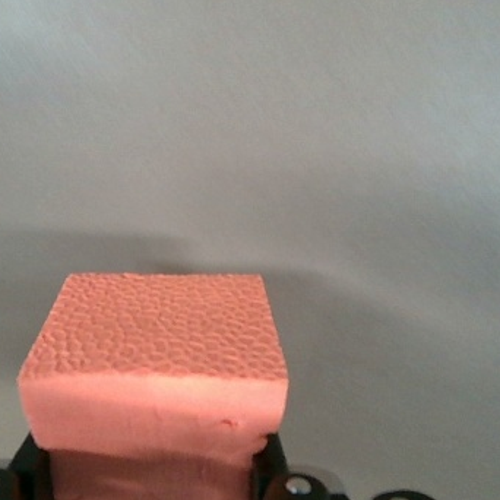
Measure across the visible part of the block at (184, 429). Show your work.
True size: about 5.5 cm
Edge pixels: (31, 429), (277, 429)
Size in pixels = 277 - 31 = 246 px
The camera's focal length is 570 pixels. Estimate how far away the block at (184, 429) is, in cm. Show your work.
Depth = focal length * true size / size in pixels = 570 * 5.5 / 246 = 12.7 cm
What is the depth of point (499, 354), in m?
0.23
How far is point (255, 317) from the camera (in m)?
0.15
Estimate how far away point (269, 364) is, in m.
0.13
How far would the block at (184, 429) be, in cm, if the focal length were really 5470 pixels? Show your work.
Depth = focal length * true size / size in pixels = 5470 * 5.5 / 246 = 122.3 cm
